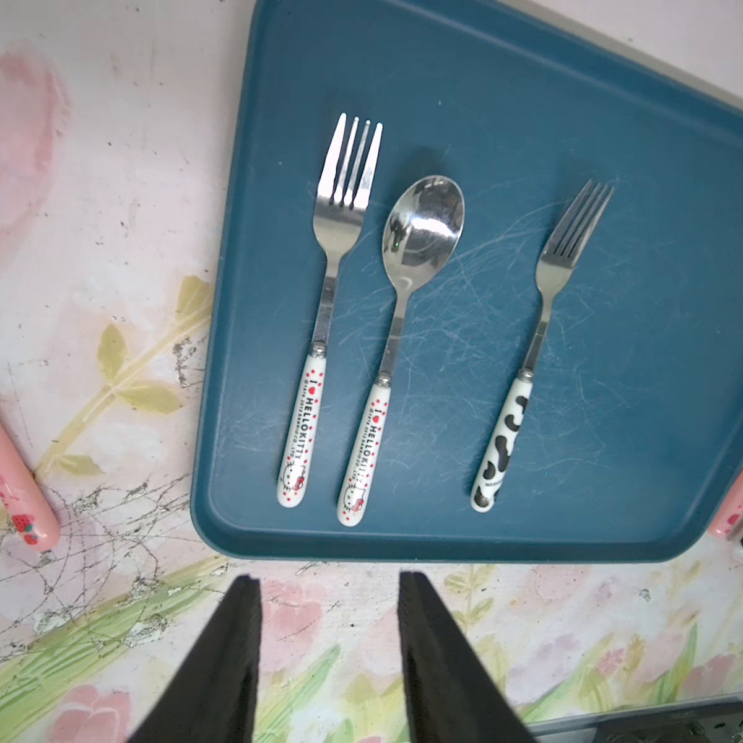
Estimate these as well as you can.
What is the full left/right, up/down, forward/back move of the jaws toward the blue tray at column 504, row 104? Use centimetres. 8.1 centimeters to the right; 10.2 centimeters up; 16.3 centimeters forward
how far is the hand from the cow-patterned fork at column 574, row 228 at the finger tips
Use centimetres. 21.1 centimeters
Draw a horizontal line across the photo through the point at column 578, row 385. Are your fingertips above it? no
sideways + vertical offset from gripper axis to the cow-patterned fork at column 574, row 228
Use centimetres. 12.7 centimeters to the right; 4.9 centimeters up
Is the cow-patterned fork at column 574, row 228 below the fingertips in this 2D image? no
